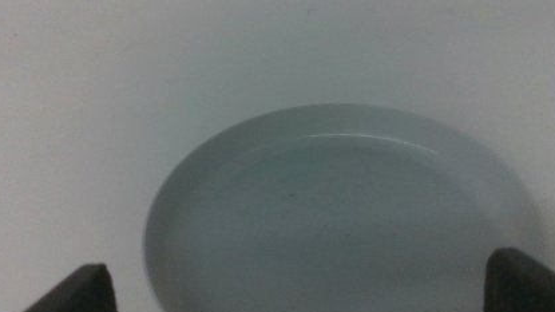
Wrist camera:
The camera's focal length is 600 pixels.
Q: distance between the surface at (511, 157) and the surface at (36, 189) in m? Number only.
0.273
Q: distance between the surface at (201, 243) and the surface at (484, 101) in m? Number only.
0.211
Q: distance between the surface at (30, 145) and the surface at (538, 70) in m? Number only.
0.344
Is the surface at (538, 70) further back in the scene than the surface at (201, 243)?
Yes.
The surface at (450, 261) or the surface at (511, 157): which one is farther away from the camera?
surface at (511, 157)
Camera distance of the surface at (484, 101) in m? Number only.
0.395
